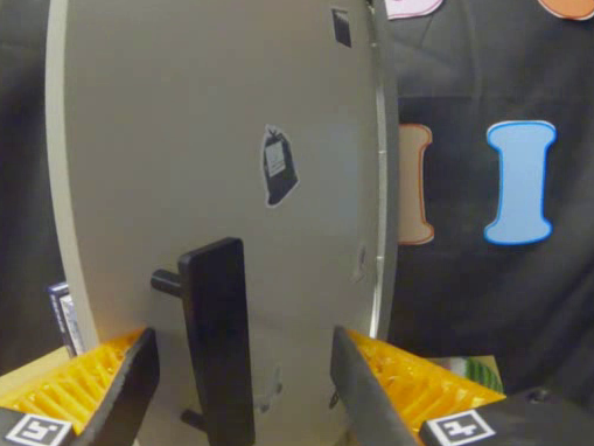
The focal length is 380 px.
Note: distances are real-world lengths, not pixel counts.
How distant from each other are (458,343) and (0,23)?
5.140ft

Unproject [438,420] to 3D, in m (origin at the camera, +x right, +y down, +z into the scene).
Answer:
(0.037, 0.058, 0.080)

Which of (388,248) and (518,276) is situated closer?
(388,248)

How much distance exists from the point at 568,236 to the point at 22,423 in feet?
2.98

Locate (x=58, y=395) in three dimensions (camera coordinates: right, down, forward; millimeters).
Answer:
(-69, 63, 88)

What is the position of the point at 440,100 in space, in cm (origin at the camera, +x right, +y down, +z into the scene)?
(30.7, -28.2, 72.5)

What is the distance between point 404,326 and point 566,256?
44.6 cm

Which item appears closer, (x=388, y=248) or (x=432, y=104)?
(x=388, y=248)

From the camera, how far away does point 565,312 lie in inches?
28.82

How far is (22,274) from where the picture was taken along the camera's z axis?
86.2cm

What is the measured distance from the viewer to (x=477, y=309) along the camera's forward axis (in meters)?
0.83

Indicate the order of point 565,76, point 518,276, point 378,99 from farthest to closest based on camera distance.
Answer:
point 518,276 → point 565,76 → point 378,99

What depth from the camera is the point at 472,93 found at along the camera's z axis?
690 millimetres

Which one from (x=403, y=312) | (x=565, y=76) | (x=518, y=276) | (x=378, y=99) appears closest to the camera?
(x=378, y=99)

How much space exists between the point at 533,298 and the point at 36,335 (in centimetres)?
132.5

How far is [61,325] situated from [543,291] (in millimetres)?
1122

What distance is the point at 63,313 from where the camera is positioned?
728mm

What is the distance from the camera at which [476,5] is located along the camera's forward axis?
2.010 ft

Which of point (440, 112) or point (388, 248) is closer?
point (388, 248)

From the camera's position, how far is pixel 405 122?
772 millimetres

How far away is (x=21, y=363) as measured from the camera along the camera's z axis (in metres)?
0.84

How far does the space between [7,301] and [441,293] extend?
113.1 centimetres

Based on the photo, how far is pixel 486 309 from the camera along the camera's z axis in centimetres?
82.2
